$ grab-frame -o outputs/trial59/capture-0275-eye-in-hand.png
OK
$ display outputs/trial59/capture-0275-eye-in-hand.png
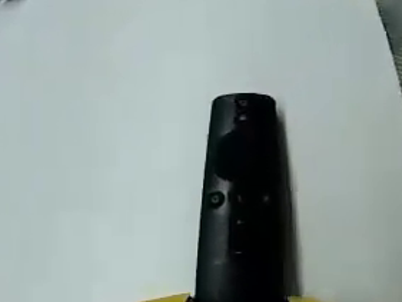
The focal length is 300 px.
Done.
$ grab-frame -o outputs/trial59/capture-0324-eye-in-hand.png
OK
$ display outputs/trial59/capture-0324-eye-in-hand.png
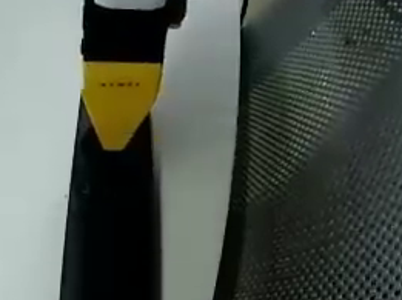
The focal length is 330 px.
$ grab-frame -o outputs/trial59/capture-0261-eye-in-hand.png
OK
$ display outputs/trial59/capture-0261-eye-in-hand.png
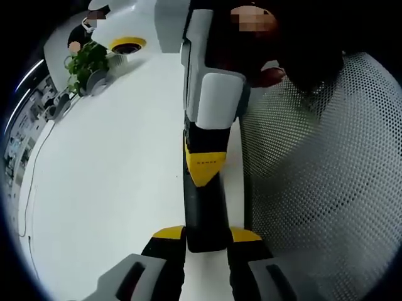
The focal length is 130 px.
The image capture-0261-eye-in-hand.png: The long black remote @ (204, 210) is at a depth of 12 cm.
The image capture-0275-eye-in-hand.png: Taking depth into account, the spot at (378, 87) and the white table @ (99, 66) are 21 cm apart.
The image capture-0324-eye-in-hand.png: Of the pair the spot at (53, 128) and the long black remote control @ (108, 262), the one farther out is the spot at (53, 128).
